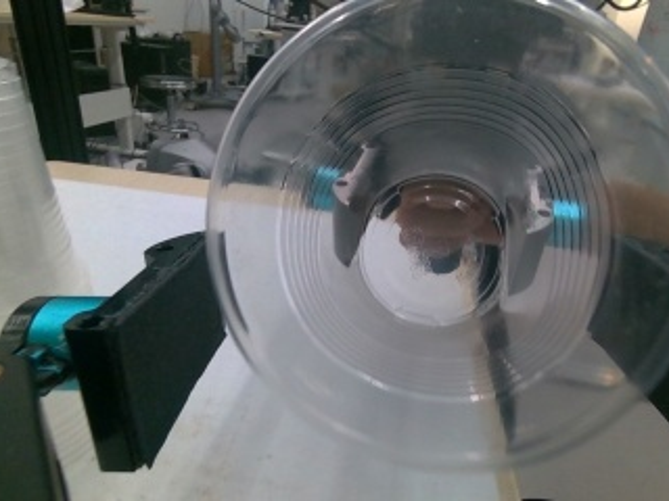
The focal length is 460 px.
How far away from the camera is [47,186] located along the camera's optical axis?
0.195 meters

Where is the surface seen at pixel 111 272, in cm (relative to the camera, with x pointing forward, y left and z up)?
(40.0, 18.9, -1.9)

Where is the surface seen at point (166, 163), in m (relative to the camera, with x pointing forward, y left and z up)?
(2.471, 0.886, 0.461)

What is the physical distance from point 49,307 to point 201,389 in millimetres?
219

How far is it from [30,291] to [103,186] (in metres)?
0.437

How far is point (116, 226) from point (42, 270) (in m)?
0.307

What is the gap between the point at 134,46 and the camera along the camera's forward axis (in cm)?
303.7

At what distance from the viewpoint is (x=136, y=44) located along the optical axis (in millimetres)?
3031

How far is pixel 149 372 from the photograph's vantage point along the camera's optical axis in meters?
0.077

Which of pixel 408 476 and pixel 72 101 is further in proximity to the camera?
pixel 72 101

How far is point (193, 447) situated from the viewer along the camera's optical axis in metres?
0.246

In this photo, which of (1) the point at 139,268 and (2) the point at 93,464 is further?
(1) the point at 139,268

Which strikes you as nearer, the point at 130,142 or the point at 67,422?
the point at 67,422

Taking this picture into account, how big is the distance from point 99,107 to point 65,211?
2.280m

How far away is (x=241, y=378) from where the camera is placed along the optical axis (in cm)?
29.4

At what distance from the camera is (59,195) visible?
1.815 feet

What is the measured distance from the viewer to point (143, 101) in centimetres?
318.2

